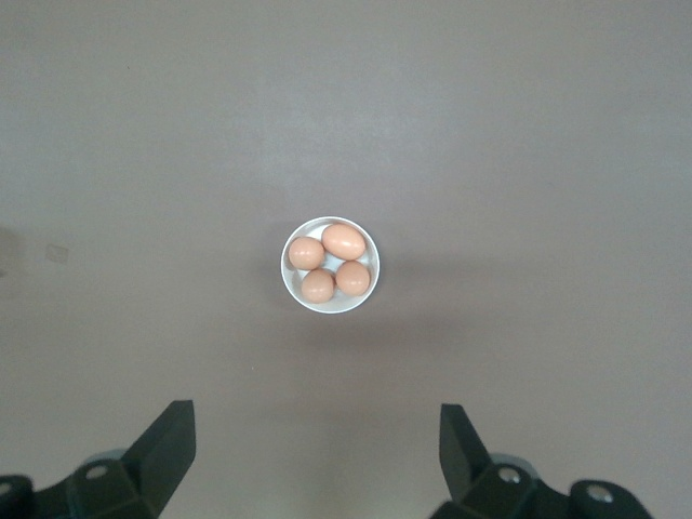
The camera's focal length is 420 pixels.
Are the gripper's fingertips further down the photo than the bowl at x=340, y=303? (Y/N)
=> Y
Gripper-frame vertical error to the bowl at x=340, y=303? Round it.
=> Down 3 centimeters
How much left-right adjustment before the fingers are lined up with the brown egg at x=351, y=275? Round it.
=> Right 2 centimeters
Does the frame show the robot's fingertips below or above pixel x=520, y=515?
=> Above
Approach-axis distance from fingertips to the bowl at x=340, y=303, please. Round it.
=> About 36 centimeters
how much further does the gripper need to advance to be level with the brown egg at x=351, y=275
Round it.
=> About 35 centimeters
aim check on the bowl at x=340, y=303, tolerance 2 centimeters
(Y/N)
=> N
